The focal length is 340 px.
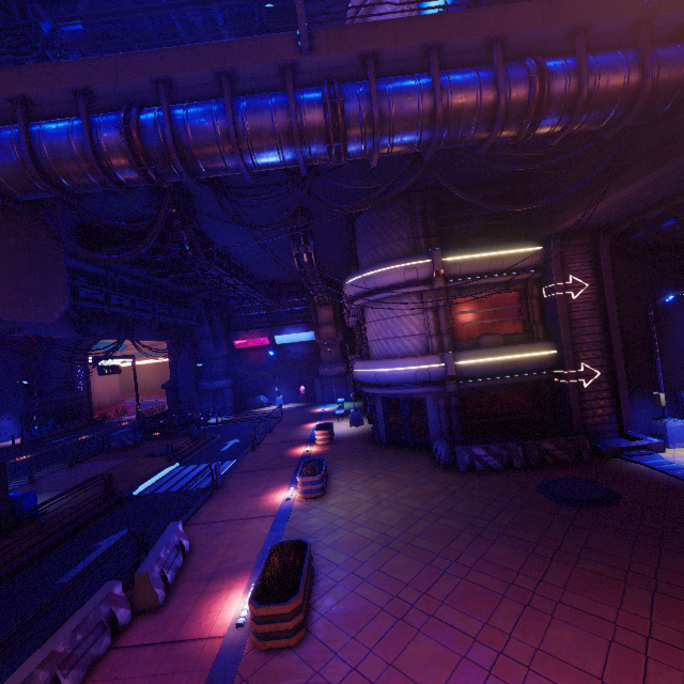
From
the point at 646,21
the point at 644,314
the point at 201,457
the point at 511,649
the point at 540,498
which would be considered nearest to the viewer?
the point at 511,649

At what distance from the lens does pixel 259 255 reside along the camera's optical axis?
24.2m

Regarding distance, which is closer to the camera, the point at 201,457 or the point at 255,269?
the point at 201,457

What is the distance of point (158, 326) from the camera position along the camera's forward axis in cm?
3328

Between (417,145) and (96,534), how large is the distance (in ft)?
54.5

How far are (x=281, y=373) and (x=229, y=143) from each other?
32255 mm

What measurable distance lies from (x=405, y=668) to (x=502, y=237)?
16.3 meters

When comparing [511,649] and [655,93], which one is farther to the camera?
[655,93]

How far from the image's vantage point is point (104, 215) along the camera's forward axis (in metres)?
15.5

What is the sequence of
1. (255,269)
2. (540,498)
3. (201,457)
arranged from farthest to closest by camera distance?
1. (255,269)
2. (201,457)
3. (540,498)

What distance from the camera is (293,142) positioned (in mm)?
8602

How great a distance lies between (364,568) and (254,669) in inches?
126

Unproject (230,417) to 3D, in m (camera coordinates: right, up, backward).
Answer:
(-11.17, -7.54, -34.22)

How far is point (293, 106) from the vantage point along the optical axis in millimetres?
8148

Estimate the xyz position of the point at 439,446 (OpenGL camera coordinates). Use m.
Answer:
(4.26, -4.54, -14.91)

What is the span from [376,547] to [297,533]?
2.60 metres

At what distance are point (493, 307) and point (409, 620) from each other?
44.4 feet

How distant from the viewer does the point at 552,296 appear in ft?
49.8

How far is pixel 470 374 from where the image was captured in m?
15.4

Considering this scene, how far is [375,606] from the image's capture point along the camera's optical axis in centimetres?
715

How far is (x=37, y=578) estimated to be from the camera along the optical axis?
32.8 ft

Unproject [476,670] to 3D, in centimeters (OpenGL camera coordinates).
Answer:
(217, -532, -554)

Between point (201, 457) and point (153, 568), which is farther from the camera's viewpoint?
point (201, 457)
